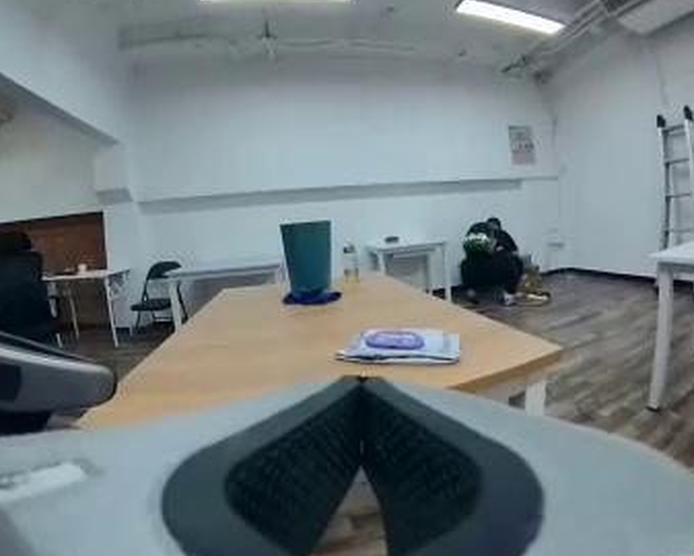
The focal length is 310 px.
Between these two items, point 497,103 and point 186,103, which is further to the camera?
point 497,103

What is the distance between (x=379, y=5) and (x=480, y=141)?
6.897 ft

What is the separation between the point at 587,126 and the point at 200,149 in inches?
189.68

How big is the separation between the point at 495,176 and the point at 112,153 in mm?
4587

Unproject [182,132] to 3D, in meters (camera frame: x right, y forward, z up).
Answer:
(-1.841, 2.957, 1.527)

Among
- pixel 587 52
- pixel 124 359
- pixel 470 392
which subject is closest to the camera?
pixel 470 392

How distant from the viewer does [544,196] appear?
12.578ft

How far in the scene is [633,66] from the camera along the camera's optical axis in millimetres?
2194

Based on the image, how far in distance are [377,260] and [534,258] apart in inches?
95.09

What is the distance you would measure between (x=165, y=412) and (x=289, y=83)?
3.57 m

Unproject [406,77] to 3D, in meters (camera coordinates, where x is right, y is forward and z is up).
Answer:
(0.725, 3.260, 2.451)

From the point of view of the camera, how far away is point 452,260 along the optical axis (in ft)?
12.36

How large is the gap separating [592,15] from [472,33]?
143.9cm

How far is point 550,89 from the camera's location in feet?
11.45

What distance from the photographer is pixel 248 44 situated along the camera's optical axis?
2.64 metres

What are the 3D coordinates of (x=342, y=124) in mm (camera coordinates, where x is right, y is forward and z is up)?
(-61, 3239, 1733)

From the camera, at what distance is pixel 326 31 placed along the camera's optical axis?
2.72 meters

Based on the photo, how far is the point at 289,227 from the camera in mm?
1198

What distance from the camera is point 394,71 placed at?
3222 millimetres

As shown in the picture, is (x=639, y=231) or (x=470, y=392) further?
(x=639, y=231)

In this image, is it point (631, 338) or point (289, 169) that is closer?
point (631, 338)

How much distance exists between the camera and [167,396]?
483 mm

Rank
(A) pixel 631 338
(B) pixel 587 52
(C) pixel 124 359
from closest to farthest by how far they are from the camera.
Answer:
(A) pixel 631 338, (C) pixel 124 359, (B) pixel 587 52
